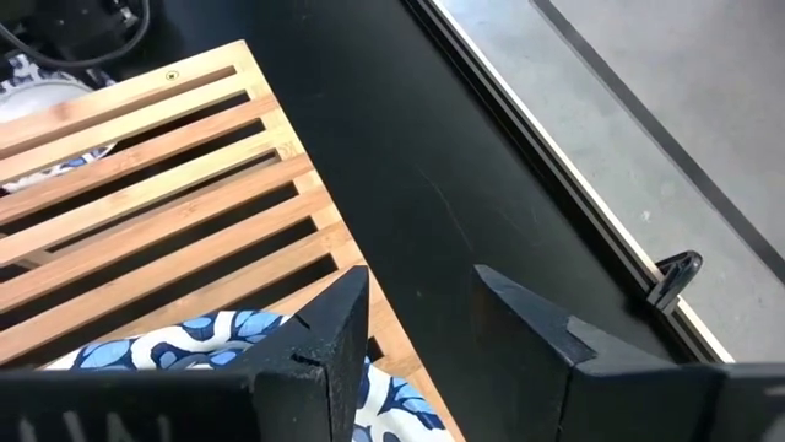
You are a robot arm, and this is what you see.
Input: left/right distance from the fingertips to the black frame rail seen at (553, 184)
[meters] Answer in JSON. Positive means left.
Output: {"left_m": -0.170}
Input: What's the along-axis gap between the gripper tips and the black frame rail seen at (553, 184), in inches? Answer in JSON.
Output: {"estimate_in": 13.1}
